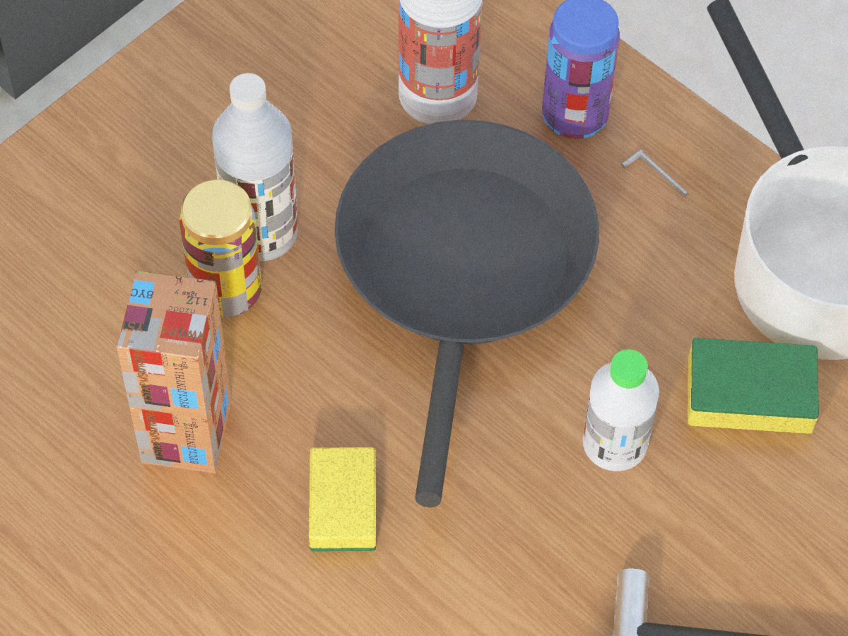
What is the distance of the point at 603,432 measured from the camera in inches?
74.66

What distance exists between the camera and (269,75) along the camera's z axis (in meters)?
2.160

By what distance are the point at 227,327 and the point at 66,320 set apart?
145 millimetres

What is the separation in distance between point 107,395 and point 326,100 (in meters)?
0.374

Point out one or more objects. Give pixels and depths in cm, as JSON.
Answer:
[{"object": "hex key", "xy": [656, 168], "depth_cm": 210.5}, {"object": "jar", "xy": [222, 243], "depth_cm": 191.4}]

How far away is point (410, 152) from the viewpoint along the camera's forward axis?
2.081 metres

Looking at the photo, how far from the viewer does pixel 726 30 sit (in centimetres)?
204.7

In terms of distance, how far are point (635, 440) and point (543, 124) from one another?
0.377m

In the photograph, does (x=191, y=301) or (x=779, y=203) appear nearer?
(x=191, y=301)

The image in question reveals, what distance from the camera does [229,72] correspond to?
2.162m

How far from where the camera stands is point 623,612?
72.95 inches

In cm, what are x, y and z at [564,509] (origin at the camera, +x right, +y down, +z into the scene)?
(12.2, 16.5, 192.8)

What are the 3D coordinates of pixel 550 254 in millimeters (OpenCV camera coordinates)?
(116, -58, 2055)

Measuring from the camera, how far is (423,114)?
212.2 centimetres

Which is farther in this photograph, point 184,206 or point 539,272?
point 539,272

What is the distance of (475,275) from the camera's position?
204.3 cm

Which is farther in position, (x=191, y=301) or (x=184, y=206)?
(x=184, y=206)

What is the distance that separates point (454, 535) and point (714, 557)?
0.729 ft
